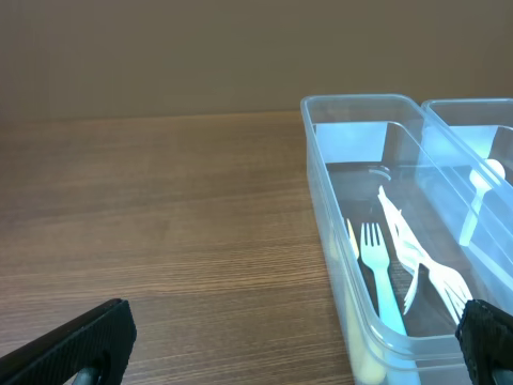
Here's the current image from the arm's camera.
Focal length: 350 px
Question: How much approach distance remains between the fingertips and the forks at (379, 280)? Roughly is fine. Write numbers in words.
Answer: eighteen centimetres

Question: Left or right: which way must the jaws travel to line up with the forks at (379, 280)?
Answer: right

